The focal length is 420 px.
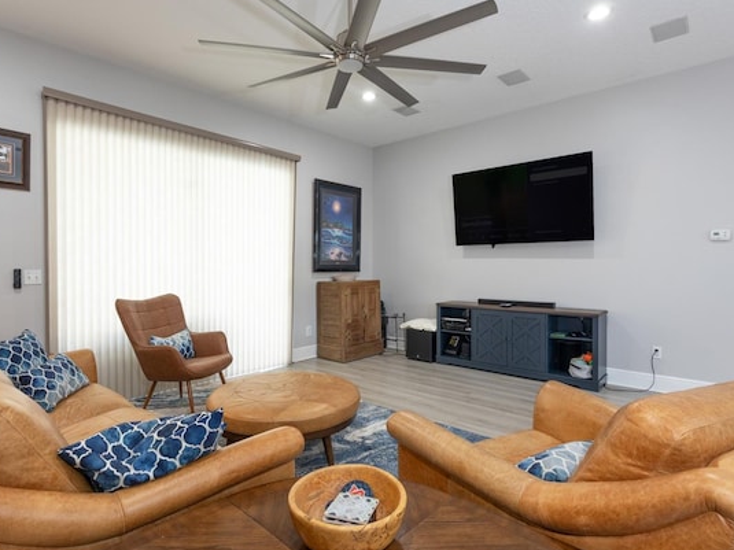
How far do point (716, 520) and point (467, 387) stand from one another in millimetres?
3317

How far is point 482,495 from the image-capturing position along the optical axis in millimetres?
1269

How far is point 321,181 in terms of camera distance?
543 centimetres

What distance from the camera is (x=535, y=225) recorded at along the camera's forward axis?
183 inches

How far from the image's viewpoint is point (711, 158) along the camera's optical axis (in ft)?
12.5

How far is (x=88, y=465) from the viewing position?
1061mm

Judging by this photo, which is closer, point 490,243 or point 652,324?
point 652,324

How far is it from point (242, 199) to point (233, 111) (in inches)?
36.9

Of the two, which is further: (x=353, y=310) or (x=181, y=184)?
(x=353, y=310)

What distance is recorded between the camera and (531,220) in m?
4.68

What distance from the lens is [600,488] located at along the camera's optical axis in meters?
1.03

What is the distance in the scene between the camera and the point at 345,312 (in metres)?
5.16

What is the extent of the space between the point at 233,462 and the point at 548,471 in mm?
932

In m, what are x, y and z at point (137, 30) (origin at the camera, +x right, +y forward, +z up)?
(-1.73, 3.09, 1.84)

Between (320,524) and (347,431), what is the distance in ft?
7.18

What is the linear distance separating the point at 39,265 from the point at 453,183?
4324 mm

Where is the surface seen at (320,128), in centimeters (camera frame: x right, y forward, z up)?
(-60, 531, 186)

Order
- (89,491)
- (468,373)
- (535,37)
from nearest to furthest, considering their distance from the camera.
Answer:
1. (89,491)
2. (535,37)
3. (468,373)

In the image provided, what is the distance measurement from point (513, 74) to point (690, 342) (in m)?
2.90

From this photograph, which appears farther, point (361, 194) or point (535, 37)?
point (361, 194)

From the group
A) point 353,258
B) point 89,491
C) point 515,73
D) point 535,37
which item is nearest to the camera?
point 89,491

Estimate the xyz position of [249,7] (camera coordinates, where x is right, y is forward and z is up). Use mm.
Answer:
(-801, 2807, 1812)

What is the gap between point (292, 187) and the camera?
5107 mm
